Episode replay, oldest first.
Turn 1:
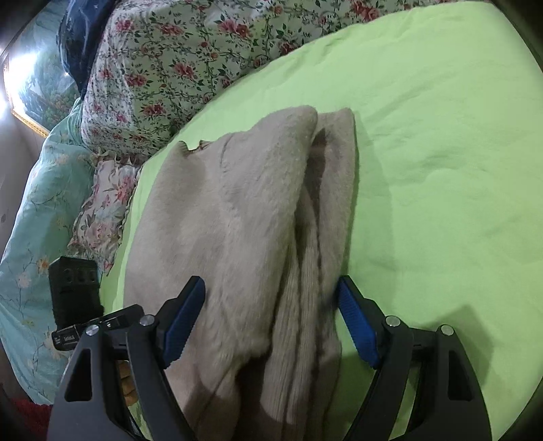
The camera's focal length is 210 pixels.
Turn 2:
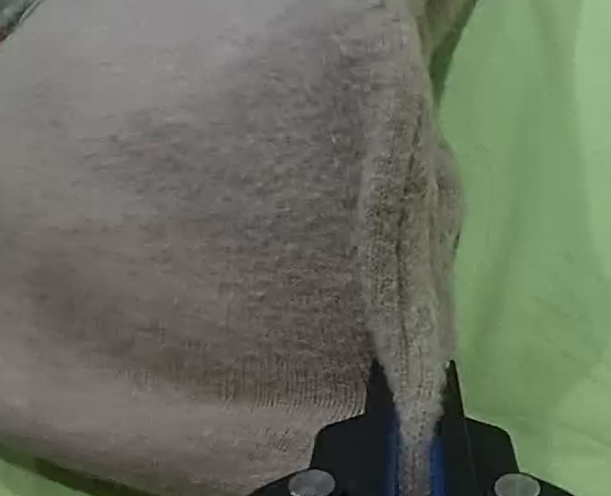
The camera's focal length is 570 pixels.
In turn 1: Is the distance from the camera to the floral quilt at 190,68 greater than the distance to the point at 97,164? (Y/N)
N
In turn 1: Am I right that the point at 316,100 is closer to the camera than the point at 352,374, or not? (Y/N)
N
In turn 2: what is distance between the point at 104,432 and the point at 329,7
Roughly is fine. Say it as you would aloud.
twelve centimetres
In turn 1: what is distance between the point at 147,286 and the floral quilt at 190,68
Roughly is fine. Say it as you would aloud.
thirty-eight centimetres
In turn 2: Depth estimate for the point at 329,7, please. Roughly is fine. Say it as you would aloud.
fourteen centimetres
